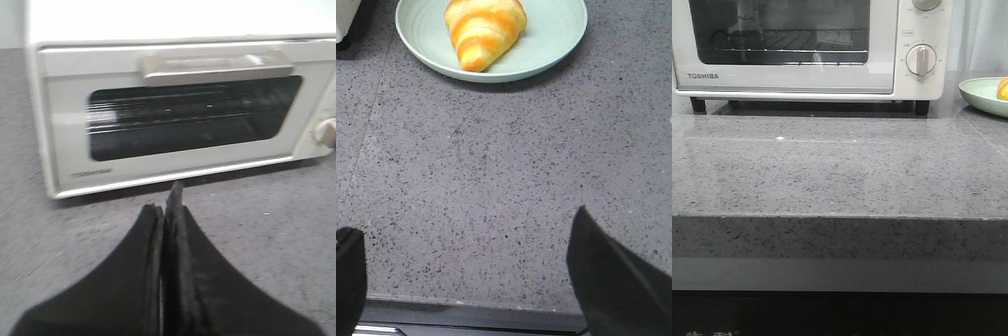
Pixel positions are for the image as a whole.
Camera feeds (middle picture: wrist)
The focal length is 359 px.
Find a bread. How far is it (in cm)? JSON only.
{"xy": [484, 23], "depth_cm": 34.1}
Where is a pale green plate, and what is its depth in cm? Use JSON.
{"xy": [557, 21], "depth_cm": 39.1}
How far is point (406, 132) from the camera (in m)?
0.324
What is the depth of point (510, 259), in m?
0.255
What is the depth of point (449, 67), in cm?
36.1
